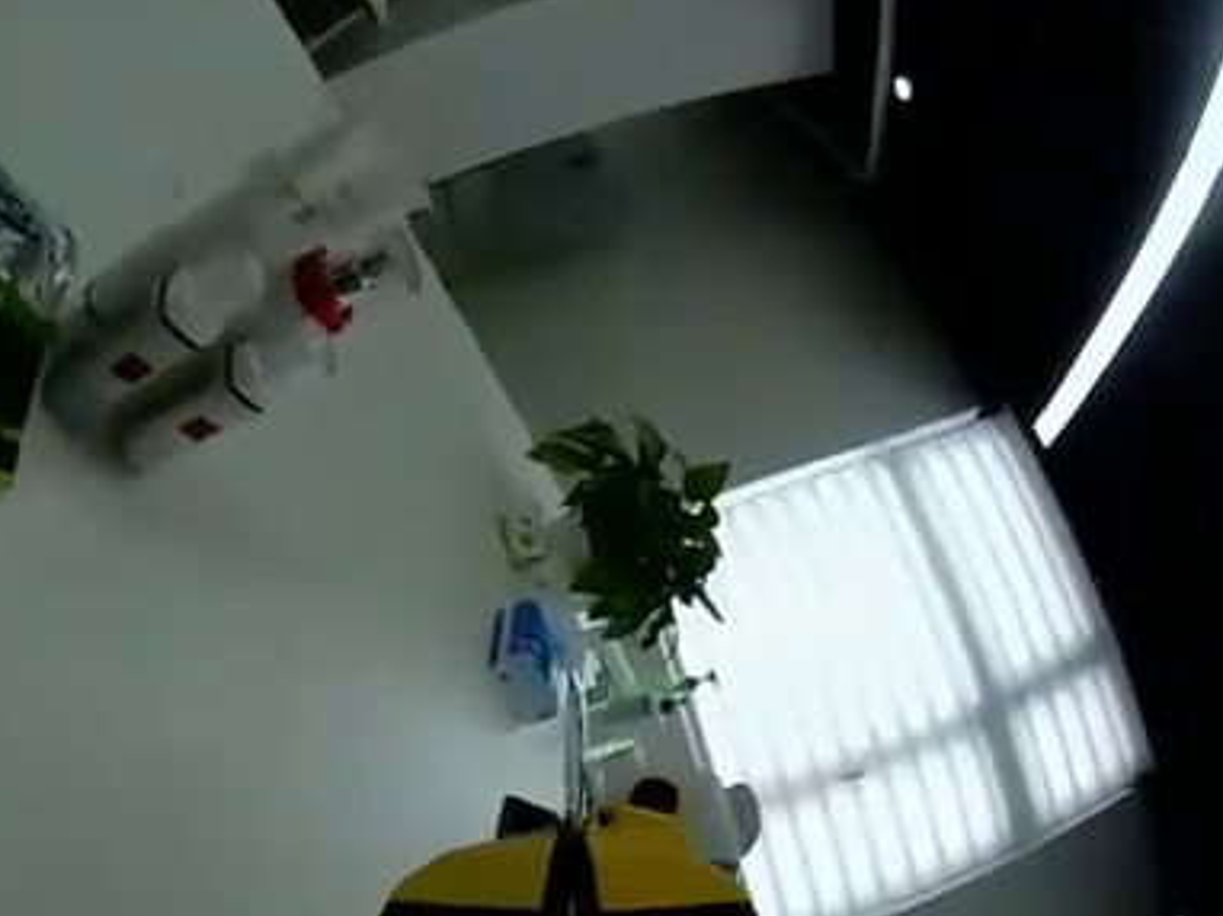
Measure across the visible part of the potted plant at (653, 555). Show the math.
Real span ≈ 32.5 cm
Edge pixels: (625, 438), (671, 625)
Span in pixels = √((671 - 625)² + (625 - 438)²) = 193 px
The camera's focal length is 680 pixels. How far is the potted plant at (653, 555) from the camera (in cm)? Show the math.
Distance from the camera = focal length × real span / span in pixels = 680 × 32.5 / 193 = 114.5 cm
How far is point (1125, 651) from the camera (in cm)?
201.7
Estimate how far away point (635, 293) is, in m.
2.98
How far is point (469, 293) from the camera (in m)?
3.16
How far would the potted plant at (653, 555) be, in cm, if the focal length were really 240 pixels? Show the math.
Distance from the camera = focal length × real span / span in pixels = 240 × 32.5 / 193 = 40.4 cm
